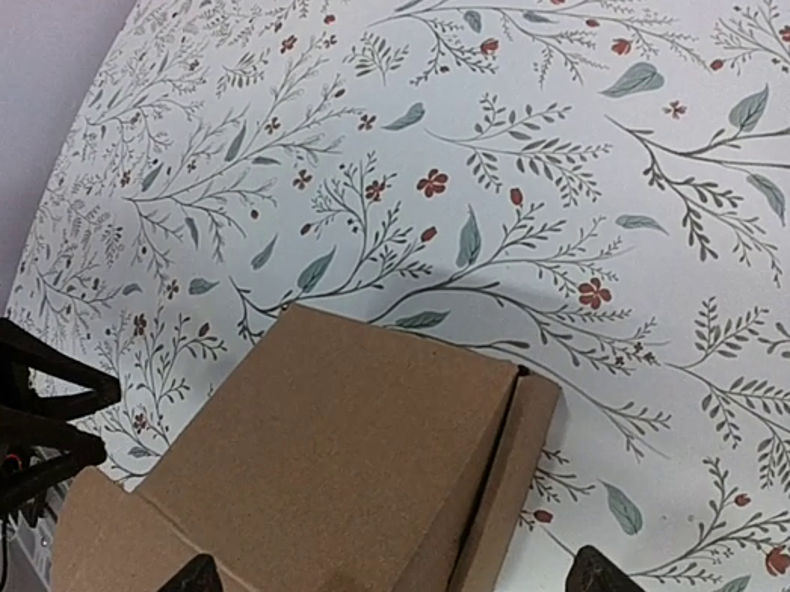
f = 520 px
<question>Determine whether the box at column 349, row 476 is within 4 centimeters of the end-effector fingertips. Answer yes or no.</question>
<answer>No</answer>
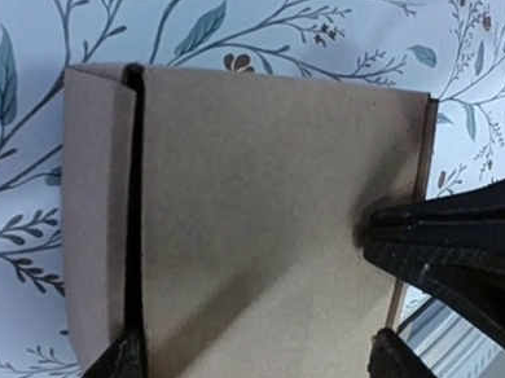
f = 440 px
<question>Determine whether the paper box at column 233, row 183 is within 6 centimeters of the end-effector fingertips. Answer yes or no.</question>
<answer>Yes</answer>
